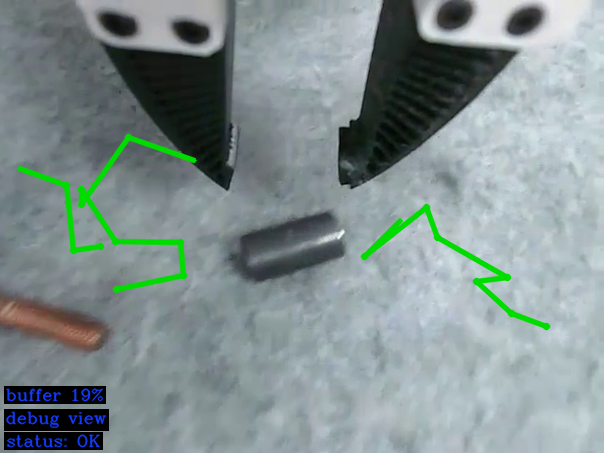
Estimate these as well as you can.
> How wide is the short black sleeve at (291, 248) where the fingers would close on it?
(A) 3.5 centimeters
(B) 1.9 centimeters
B
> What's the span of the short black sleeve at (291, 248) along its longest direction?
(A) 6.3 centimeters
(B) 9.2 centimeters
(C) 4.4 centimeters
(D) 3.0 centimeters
C
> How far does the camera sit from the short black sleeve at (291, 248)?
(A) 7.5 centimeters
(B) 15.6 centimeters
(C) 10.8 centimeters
B
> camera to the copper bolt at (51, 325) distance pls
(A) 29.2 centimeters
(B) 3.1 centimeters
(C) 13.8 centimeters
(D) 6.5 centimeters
C
